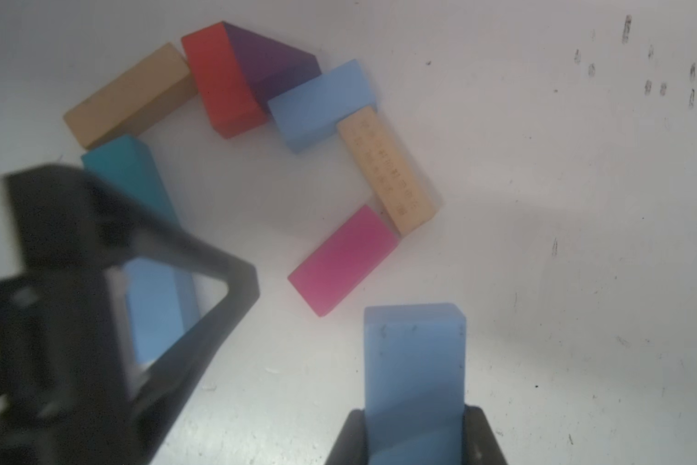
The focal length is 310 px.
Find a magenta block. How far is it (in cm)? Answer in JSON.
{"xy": [354, 249], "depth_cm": 16.7}
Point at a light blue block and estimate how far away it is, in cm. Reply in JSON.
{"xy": [404, 424], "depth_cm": 7.8}
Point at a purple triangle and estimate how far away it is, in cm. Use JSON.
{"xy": [278, 67], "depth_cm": 16.9}
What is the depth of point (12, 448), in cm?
5.3
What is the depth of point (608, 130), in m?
0.199
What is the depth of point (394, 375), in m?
0.077
